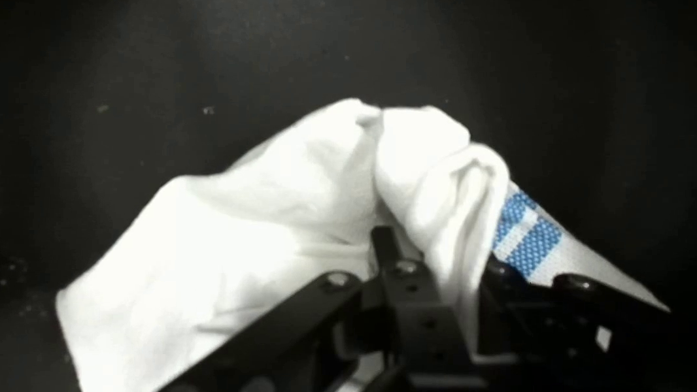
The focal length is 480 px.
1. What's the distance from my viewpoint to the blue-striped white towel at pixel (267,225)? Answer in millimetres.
About 180 millimetres
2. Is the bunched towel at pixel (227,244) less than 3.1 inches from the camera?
No
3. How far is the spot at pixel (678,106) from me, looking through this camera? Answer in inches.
About 6.5 inches
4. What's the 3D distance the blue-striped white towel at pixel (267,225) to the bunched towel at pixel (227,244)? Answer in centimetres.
About 1.7 centimetres
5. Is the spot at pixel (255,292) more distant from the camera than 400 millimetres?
No
